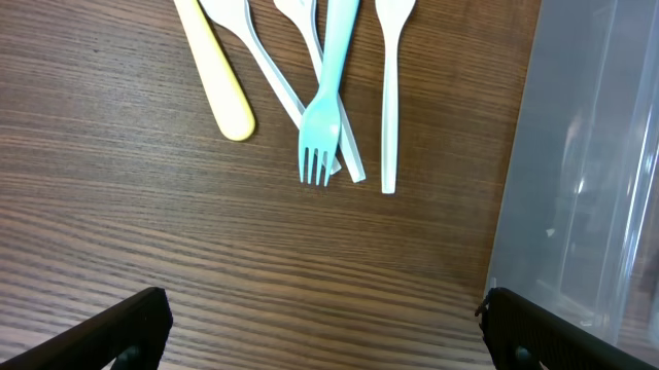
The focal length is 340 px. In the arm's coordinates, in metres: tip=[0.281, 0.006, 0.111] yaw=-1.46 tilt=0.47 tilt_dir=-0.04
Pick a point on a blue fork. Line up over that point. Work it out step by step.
Blue fork: pixel (321, 117)
Going straight down, the gripper lands at: (313, 238)
Error right in the image ≈ 0.004 m
Error up in the image ≈ 0.077 m
Image right, in the arm's axes = (cos(yaw), sin(yaw)) = (cos(-1.46), sin(-1.46)) = (0.111, -0.994)
Image up, in the arm's axes = (-sin(yaw), cos(yaw)) = (0.994, 0.111)
Move = error right · image right + error up · image up = 0.004 · (0.111, -0.994) + 0.077 · (0.994, 0.111) = (0.077, 0.005) m
Target = tip + move = (0.281, 0.006) + (0.077, 0.005) = (0.358, 0.011) m
Length of the move = √(0.077² + 0.005²) = 0.077 m
Lined up already (within 0.02 m)? 0.077 ≥ 0.02, so no
